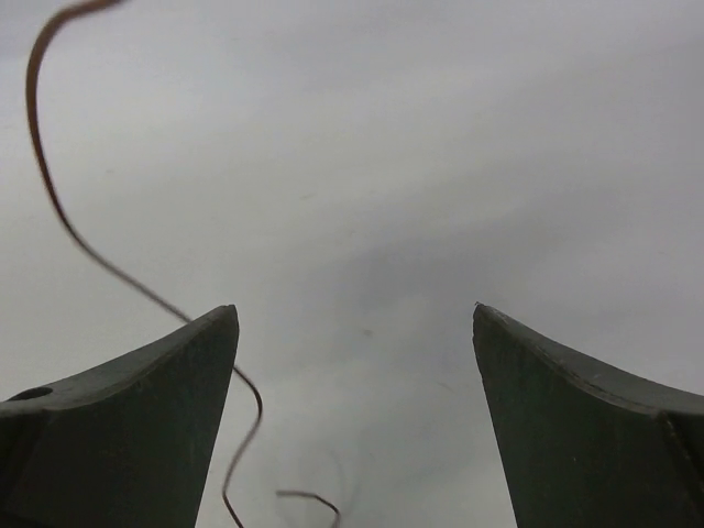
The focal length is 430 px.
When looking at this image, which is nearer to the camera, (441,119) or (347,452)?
(347,452)

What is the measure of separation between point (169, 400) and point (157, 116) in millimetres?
287

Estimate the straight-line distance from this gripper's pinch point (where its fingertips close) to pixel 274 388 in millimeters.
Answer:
140

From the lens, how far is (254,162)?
31.1cm

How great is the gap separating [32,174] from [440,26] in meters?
0.332

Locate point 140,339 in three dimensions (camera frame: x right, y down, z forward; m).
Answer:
(-0.139, 0.046, 0.274)

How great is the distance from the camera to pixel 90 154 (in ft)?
1.019

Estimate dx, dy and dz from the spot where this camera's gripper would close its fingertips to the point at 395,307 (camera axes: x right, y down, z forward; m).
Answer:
(0.026, 0.010, 0.133)

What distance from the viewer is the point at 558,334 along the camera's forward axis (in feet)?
0.920

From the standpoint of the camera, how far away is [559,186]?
31.1cm

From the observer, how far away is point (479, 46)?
34.6cm

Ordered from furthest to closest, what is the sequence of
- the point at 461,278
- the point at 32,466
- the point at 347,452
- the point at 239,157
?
the point at 239,157
the point at 461,278
the point at 347,452
the point at 32,466

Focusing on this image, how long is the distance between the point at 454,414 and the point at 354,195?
160 millimetres

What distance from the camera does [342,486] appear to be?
0.252 meters

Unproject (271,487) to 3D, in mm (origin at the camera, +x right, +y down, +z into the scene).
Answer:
(-50, 129, 251)

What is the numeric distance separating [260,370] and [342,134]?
17.8 cm

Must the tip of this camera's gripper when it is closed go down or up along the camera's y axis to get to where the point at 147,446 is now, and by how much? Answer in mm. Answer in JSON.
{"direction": "down", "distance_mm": 20}

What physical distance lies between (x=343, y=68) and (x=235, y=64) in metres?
0.085

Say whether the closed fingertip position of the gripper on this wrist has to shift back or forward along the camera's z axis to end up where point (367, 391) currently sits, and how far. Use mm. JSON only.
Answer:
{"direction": "forward", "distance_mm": 118}

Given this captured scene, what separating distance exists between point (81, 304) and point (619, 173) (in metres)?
0.389

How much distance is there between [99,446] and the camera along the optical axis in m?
0.071

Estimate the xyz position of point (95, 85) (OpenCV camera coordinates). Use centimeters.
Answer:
(-20.2, -14.0, 32.8)

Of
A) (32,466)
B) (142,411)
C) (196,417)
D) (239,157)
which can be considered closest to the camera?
(32,466)

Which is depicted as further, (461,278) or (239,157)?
(239,157)

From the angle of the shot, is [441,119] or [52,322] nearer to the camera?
[52,322]

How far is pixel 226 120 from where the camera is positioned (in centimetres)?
32.1

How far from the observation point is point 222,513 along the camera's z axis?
24.6cm
